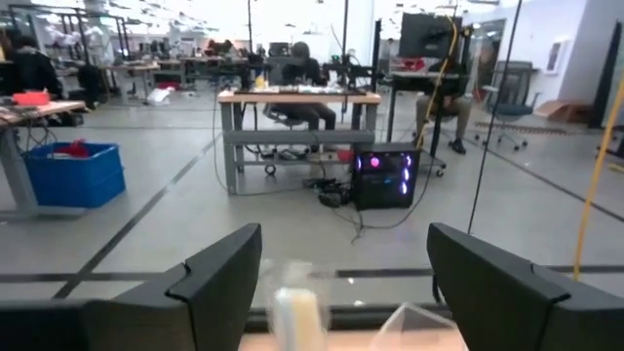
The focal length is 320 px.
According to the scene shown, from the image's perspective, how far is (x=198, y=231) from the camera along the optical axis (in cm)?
213.6

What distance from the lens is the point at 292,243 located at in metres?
2.02

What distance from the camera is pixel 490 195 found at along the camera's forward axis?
2.75 metres

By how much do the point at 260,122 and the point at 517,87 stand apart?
3764 mm

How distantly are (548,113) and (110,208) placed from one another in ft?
20.45

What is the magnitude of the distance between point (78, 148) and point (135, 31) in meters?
3.30

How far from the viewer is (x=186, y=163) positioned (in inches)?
132.24

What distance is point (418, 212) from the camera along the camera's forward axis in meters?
2.45

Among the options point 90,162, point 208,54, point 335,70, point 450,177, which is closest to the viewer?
point 90,162

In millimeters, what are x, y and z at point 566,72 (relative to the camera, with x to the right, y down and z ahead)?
(4012, -1682, 4964)

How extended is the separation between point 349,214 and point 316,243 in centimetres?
47.6

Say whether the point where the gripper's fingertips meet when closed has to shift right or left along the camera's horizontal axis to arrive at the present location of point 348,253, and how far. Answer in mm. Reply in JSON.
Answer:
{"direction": "right", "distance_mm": 199}

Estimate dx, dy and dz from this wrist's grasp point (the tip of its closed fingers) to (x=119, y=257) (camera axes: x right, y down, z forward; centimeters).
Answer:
(-116.0, 44.9, 173.7)

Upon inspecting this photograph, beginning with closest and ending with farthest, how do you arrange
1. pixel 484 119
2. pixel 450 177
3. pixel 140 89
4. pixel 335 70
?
1. pixel 335 70
2. pixel 450 177
3. pixel 484 119
4. pixel 140 89

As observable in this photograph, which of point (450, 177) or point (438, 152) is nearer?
point (450, 177)

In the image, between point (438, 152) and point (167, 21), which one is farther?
point (167, 21)

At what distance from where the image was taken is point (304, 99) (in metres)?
2.35

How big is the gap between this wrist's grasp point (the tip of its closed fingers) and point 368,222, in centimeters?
222.0

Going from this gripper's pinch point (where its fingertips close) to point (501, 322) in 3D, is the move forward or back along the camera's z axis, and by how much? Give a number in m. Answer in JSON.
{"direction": "back", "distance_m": 0.039}

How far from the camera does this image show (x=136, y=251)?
1.91 m

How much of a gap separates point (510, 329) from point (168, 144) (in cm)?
431.9

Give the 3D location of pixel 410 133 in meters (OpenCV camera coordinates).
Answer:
(1.085, -0.511, 3.551)

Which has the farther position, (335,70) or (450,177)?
(450,177)

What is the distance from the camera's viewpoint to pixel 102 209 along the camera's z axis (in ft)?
7.83

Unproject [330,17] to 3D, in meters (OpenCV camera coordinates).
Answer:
(0.210, -2.173, 4.233)

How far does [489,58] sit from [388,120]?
116.36 inches

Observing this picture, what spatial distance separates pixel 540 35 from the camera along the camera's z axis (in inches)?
201.33
